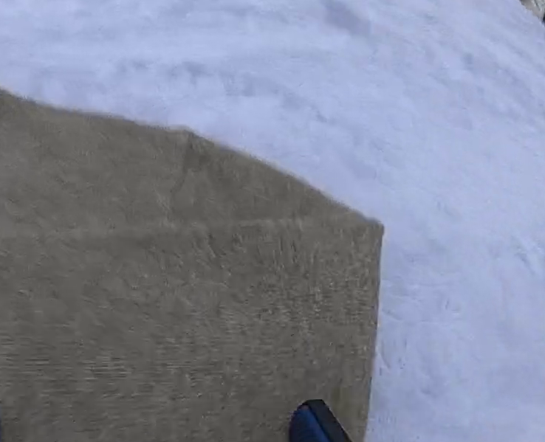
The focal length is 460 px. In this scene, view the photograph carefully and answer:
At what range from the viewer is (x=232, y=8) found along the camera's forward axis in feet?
0.924

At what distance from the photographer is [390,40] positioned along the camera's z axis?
29.7 cm

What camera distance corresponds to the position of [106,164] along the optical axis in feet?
0.521

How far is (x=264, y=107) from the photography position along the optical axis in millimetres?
214

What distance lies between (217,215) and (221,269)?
0.023m

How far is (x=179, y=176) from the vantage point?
0.161 m

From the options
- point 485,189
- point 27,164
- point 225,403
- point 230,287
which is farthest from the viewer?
point 485,189

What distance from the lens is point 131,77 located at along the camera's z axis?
0.211 metres

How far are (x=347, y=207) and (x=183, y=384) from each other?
93 millimetres

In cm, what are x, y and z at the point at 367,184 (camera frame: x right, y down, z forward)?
(4.2, -1.6, 19.6)

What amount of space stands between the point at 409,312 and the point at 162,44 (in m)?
0.186

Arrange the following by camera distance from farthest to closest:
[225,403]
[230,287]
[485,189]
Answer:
[485,189] > [230,287] > [225,403]

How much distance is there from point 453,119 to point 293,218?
0.155 m

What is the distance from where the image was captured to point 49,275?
4.84 inches

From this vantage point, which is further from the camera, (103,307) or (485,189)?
(485,189)

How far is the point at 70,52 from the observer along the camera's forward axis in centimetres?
21.9

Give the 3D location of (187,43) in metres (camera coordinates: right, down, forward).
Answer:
(-0.042, -0.101, 0.241)

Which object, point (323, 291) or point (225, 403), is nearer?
point (225, 403)

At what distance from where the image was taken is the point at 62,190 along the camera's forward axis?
0.148 metres

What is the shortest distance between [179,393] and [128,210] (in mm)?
66

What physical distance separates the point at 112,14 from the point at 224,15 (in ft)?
0.230

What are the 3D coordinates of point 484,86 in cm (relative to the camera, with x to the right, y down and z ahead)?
(16.1, -10.0, 30.0)

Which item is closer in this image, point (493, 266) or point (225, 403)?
point (225, 403)
